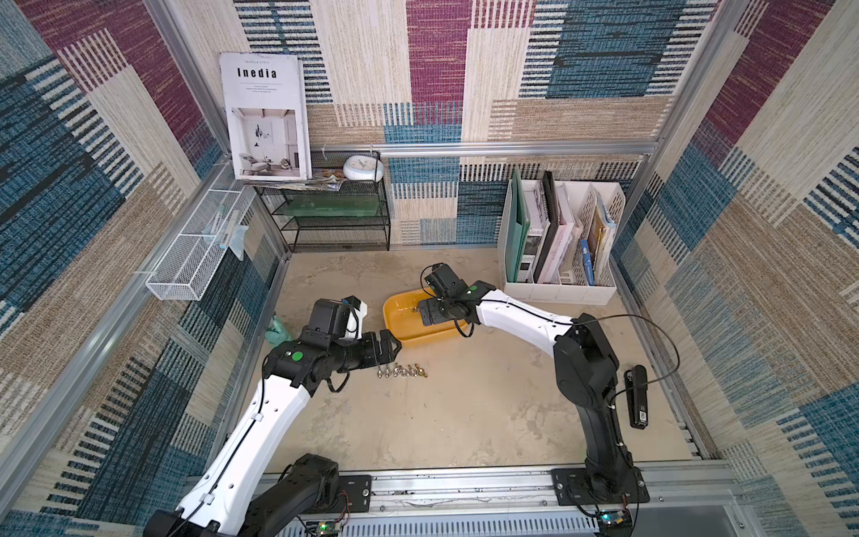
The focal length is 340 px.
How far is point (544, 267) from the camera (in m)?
0.965
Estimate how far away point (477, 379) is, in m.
0.915
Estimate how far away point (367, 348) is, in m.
0.659
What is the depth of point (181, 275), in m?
0.709
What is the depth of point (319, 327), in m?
0.561
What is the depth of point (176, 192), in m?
0.763
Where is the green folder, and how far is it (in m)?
(518, 231), 0.856 m
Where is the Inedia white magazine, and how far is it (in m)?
(270, 138), 0.800 m
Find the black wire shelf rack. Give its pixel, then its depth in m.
(307, 212), 0.951 m
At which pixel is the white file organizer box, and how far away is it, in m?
(563, 238), 0.958 m
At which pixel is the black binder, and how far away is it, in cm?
(547, 177), 97.2 cm
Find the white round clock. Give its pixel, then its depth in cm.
(355, 166), 91.8 cm
